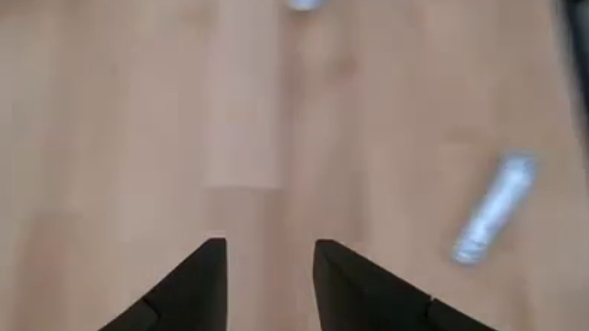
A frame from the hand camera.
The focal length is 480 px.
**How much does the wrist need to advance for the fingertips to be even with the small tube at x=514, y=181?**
approx. 16.6 cm

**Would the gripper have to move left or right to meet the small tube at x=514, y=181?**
right

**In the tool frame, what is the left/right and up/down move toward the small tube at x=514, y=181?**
15.5 cm to the right; 4.0 cm down

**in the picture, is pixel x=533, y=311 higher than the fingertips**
no

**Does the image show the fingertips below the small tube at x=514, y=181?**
yes

